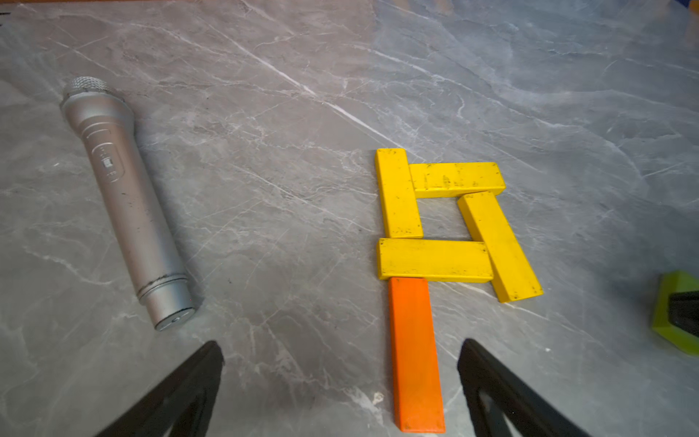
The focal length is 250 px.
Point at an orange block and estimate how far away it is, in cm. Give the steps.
Pixel: (414, 355)
Opposite edges: (391, 357), (437, 353)
Span in the image = sqrt((437 - 391)**2 + (357 - 353)**2) = 46 px
Real span ~ 3.2 cm
Depth = focal length * real span / span in the image = 250 * 3.2 / 46 = 17.4 cm
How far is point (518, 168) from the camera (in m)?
0.26
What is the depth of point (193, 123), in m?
0.27
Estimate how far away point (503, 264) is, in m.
0.20
